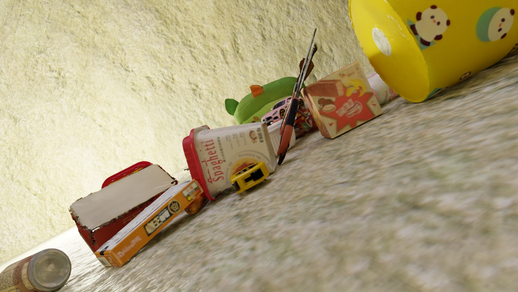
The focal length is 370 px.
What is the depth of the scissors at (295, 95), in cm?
60.8
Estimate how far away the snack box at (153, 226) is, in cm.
52.1
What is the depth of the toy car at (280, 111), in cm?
77.1
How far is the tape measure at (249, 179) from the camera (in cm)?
51.9
